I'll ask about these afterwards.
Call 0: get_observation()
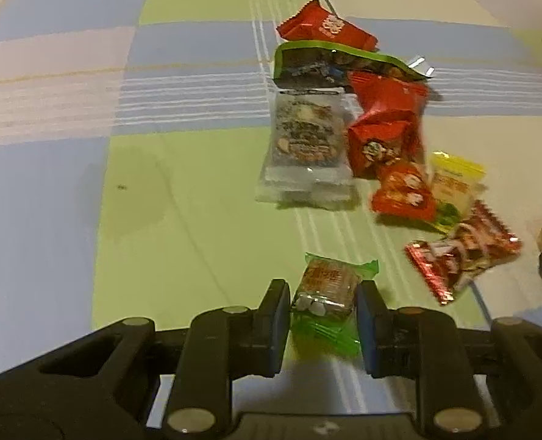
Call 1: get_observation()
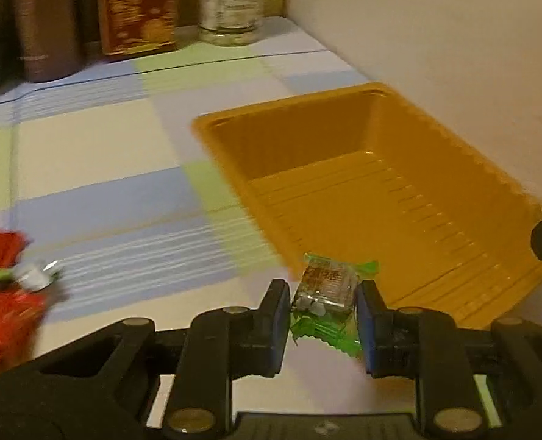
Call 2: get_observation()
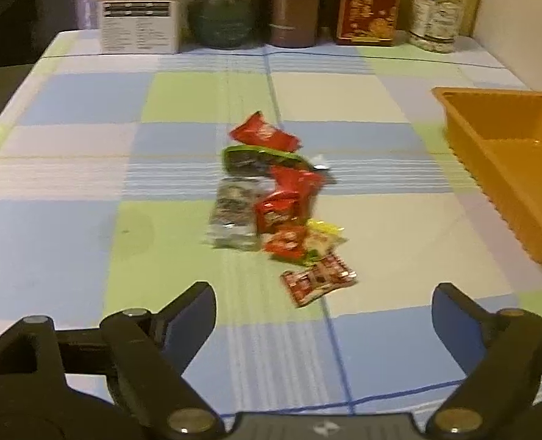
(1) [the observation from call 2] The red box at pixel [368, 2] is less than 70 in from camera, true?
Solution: Yes.
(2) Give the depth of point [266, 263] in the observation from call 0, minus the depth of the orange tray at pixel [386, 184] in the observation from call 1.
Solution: -9 in.
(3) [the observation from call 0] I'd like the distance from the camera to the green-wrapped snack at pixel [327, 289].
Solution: 6 in.
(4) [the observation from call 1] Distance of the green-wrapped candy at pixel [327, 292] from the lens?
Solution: 6 in.
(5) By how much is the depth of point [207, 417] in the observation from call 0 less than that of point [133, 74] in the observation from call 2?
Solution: 23 in.
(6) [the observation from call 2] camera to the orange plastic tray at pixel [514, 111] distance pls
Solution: 21 in.
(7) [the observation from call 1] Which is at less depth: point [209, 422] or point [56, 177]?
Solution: Point [209, 422].
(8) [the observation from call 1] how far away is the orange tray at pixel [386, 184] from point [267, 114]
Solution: 5 in.
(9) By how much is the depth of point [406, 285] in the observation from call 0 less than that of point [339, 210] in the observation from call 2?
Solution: 10 in.
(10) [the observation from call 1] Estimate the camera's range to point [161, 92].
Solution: 21 in.
